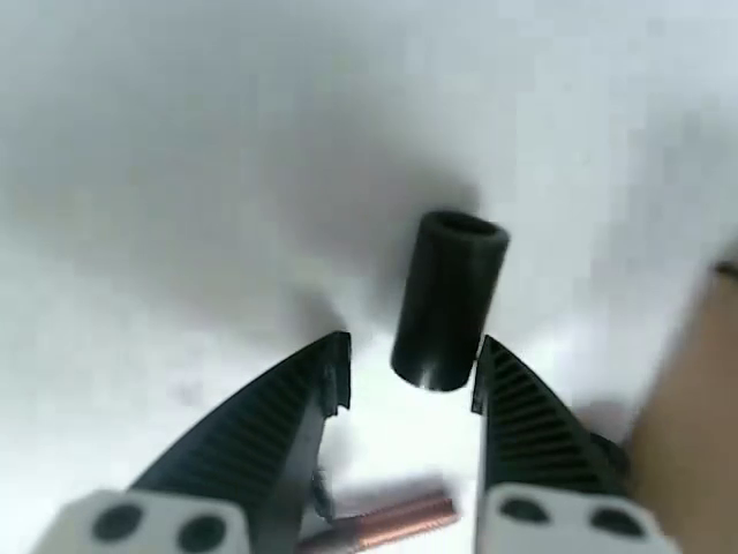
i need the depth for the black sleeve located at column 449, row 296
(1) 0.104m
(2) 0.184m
(1) 0.104m
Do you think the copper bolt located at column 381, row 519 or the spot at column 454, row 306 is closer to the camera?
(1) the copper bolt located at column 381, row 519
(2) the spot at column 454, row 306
(2) the spot at column 454, row 306
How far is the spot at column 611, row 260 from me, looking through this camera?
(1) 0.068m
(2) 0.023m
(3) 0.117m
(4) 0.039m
(3) 0.117m
